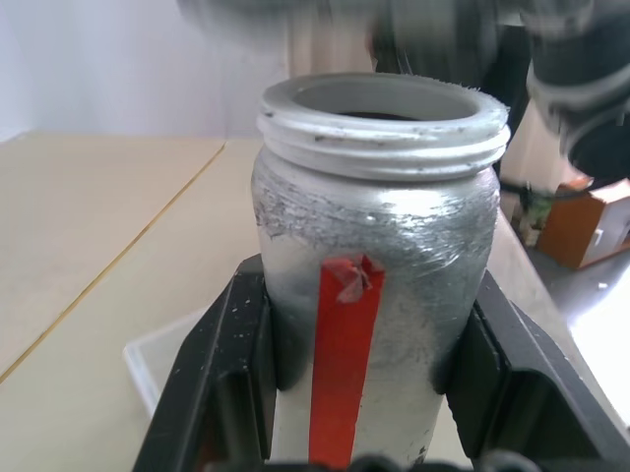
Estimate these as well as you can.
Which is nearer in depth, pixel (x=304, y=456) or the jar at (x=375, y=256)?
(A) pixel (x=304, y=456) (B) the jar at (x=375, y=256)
(B)
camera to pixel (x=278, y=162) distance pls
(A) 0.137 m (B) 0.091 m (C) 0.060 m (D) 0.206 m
(C)
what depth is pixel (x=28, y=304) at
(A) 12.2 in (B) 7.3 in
(A)
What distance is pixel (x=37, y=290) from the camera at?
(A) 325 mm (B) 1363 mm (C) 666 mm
(A)
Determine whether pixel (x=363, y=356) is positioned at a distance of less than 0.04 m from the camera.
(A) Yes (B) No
(B)
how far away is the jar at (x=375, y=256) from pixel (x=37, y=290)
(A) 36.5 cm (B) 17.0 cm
(A)
